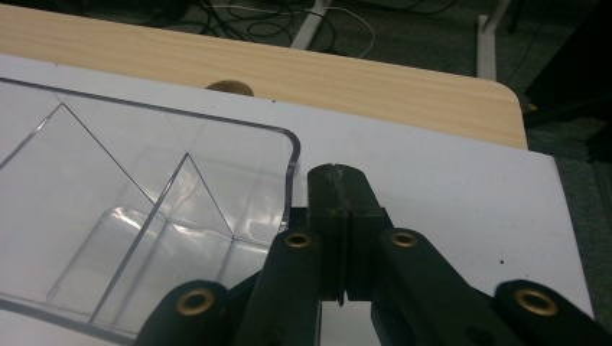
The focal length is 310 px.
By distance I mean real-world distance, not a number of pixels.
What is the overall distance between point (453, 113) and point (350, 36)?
4.034ft

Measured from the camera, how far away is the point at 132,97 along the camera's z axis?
24.9 cm

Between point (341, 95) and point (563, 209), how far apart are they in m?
0.178

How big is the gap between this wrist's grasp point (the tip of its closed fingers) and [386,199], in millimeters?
90

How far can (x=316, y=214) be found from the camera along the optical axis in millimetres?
79

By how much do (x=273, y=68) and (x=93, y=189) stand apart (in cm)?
18.4

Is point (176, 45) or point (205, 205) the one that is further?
point (176, 45)

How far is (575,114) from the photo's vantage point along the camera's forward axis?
3.042 feet

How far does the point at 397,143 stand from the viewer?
0.711 feet

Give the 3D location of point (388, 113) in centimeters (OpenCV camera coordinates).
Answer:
(7.1, -5.0, 26.6)

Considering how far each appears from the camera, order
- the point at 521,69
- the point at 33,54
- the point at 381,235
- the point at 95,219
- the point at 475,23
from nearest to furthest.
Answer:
the point at 381,235 → the point at 95,219 → the point at 33,54 → the point at 521,69 → the point at 475,23

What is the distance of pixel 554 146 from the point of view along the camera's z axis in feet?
3.267

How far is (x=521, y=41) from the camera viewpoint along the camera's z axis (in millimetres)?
1335

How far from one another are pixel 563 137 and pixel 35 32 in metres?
1.321

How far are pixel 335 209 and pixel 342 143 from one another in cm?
14.2

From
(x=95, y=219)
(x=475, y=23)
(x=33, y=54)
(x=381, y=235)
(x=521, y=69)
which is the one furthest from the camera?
(x=475, y=23)

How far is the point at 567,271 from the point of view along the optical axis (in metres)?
0.167

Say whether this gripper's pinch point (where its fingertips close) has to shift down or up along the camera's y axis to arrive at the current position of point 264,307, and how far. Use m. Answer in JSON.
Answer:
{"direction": "down", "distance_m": 0.016}

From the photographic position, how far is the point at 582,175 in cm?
94.0

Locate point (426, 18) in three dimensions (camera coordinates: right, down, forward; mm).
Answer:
(559, -713, 1439)

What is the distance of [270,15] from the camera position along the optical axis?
1.451 metres

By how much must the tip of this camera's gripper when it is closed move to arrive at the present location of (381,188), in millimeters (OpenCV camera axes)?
(39, 3, 85)

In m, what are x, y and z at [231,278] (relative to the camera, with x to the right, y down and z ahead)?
(-0.039, 0.057, 0.167)

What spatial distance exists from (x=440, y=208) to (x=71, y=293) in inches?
8.31

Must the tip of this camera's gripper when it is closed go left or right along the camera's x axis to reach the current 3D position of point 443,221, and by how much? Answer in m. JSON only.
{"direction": "right", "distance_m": 0.073}

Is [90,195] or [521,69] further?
[521,69]

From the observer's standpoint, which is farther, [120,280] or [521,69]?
[521,69]
